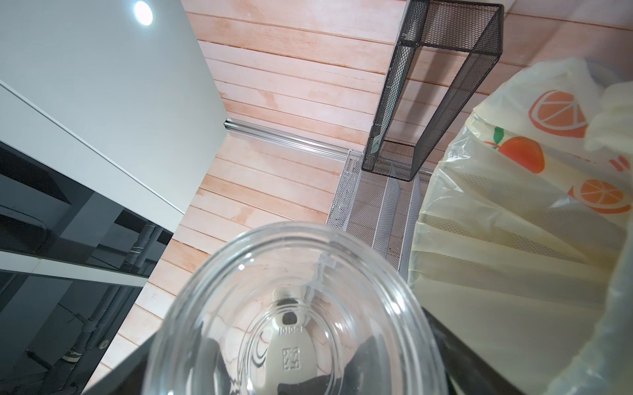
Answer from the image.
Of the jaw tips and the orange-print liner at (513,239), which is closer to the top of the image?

the orange-print liner at (513,239)

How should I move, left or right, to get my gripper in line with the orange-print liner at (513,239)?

right

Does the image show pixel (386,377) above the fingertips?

no

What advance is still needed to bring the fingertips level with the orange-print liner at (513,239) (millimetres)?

about 167 mm

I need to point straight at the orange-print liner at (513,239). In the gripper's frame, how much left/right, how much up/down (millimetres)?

266 mm to the right and 85 mm down

